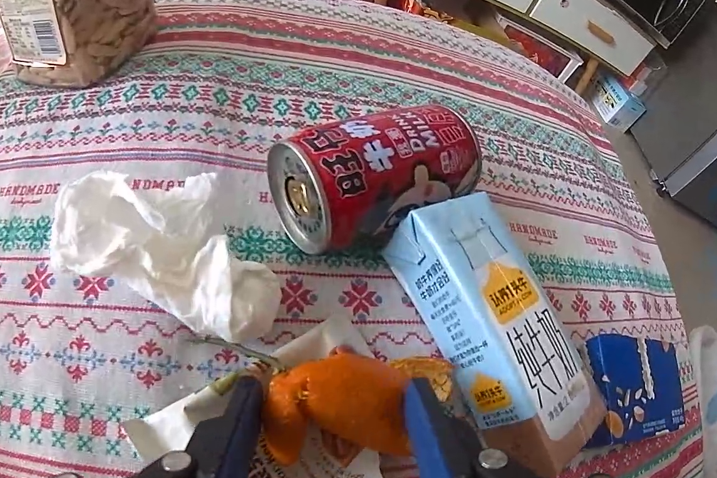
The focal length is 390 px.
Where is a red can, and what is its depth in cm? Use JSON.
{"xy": [376, 179], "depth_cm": 13.5}
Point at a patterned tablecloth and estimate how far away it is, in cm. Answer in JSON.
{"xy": [36, 373], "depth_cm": 11.4}
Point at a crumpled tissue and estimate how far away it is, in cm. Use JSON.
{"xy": [154, 252], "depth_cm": 11.3}
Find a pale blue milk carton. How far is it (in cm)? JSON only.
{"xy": [493, 322], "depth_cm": 13.0}
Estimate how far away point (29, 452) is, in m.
0.101
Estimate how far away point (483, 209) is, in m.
0.154
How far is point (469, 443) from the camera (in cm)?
8.2
